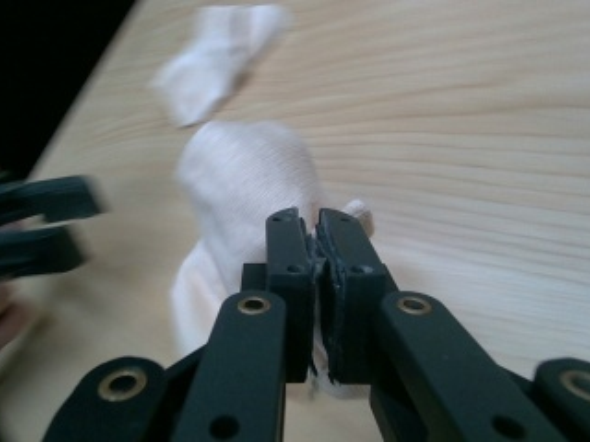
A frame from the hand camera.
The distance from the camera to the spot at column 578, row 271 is 12.9 cm.
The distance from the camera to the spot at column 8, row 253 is 17.6 cm.
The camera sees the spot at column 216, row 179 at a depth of 14.1 cm.
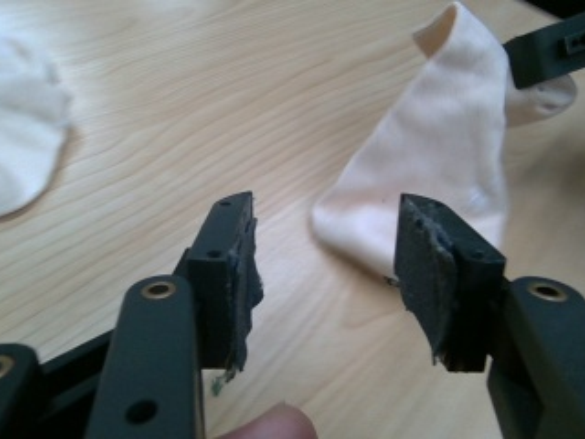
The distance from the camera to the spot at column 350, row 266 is 16.7 cm.
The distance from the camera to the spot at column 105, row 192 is 16.0 cm.
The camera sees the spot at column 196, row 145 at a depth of 19.1 cm.
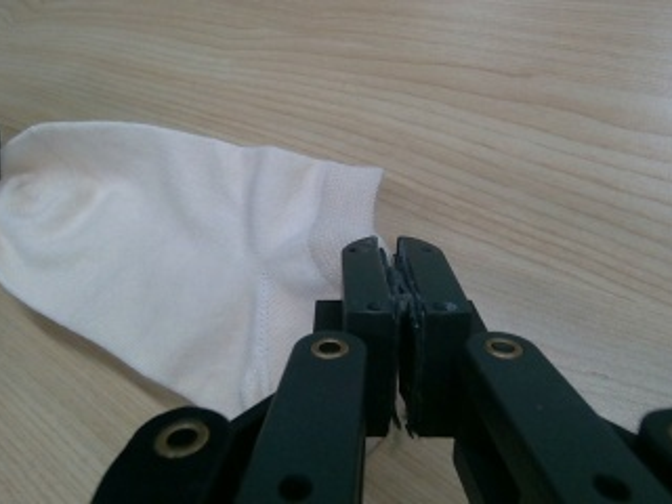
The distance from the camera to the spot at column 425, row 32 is 22.0 cm.
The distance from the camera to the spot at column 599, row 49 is 18.5 cm.
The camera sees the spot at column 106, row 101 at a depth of 26.1 cm.
